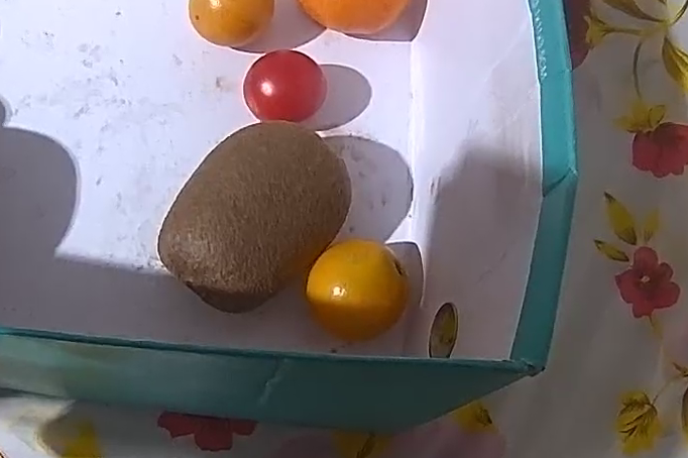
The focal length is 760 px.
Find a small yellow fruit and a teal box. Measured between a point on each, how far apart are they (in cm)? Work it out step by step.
Small yellow fruit: at (354, 288), depth: about 23.6 cm
Teal box: at (68, 350), depth: about 15.5 cm
Difference in the image plane: about 7.2 cm
Depth difference = 23.6 - 15.5 = 8.1 cm
Distance = sqrt(difference in the image plane^2 + depth difference^2) = sqrt(7.2^2 + 8.1^2) = 10.8 cm
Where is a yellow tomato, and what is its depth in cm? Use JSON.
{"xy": [231, 3], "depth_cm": 26.2}
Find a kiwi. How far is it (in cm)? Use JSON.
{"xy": [253, 214], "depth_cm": 23.1}
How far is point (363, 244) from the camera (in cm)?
24.0
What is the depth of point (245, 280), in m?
0.232
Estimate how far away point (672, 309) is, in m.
0.273
